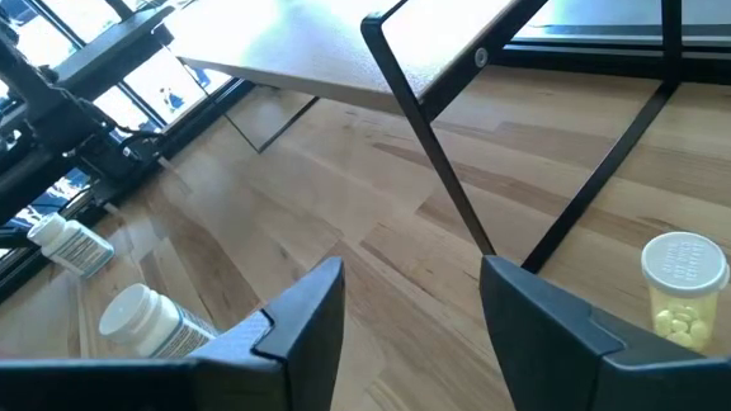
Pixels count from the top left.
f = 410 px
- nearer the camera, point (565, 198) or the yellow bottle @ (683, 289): the yellow bottle @ (683, 289)
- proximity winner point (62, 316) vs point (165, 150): point (62, 316)
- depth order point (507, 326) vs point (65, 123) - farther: point (65, 123)
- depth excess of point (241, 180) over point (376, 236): 18 cm
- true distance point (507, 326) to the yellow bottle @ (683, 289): 11 cm
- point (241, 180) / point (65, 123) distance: 30 cm
